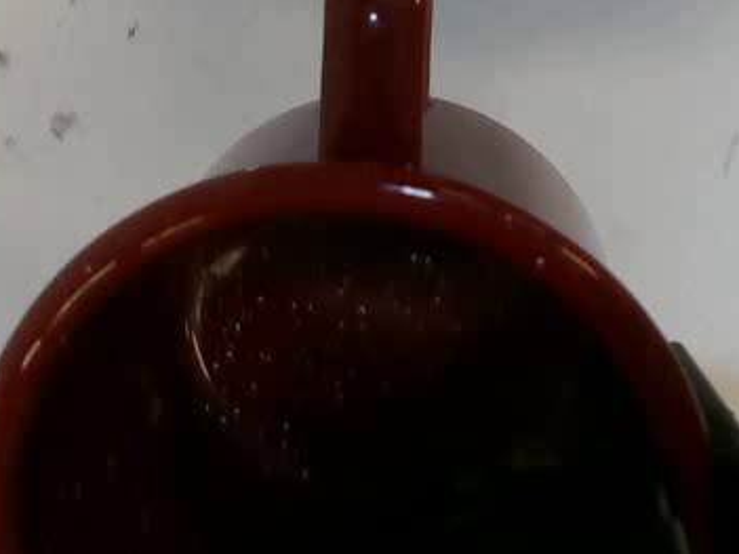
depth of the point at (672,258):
13 inches.
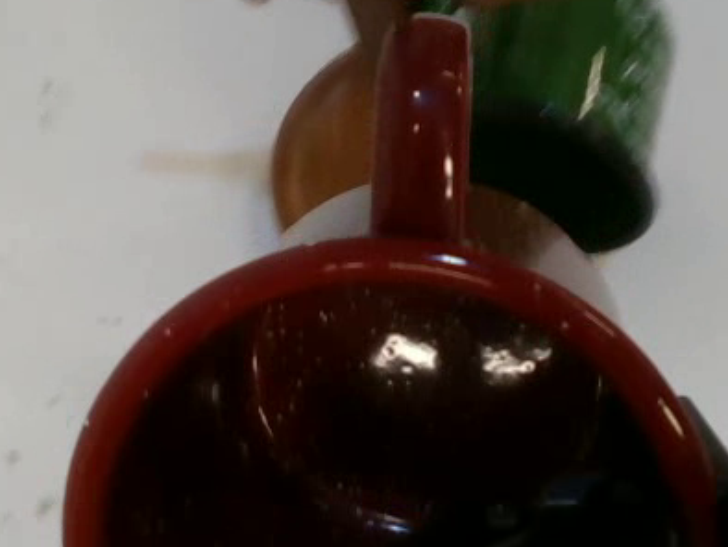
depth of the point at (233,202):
20 inches.
